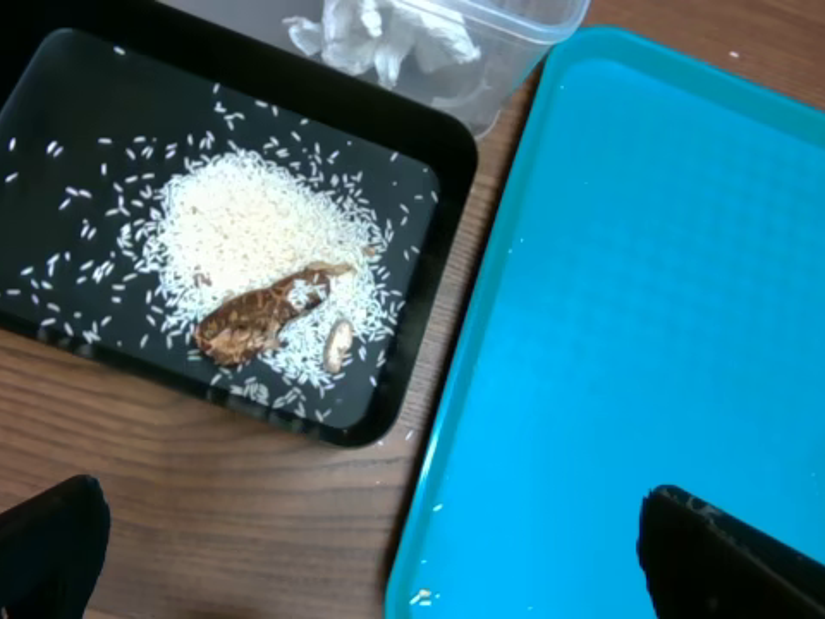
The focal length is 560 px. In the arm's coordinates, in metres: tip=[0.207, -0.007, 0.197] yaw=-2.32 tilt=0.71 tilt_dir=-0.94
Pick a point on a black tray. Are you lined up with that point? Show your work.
Black tray: pixel (33, 85)
Where the gripper would land if lowered vertically: (310, 465)
Error right in the image ≈ -0.163 m
Error up in the image ≈ 0.203 m
Image right, in the arm's axes = (cos(yaw), sin(yaw)) = (cos(-2.32), sin(-2.32)) = (-0.681, -0.732)
Image up, in the arm's axes = (-sin(yaw), cos(yaw)) = (0.732, -0.681)
Move = error right × image right + error up × image up = -0.163 × (-0.681, -0.732) + 0.203 × (0.732, -0.681) = (0.260, -0.019) m
New position = tip + move = (0.207, -0.007) + (0.260, -0.019) = (0.467, -0.026) m
Length of the move = √(0.260² + (-0.019)²) = 0.261 m
Lined up (within 0.02 m)? 0.261 ≥ 0.02, so no
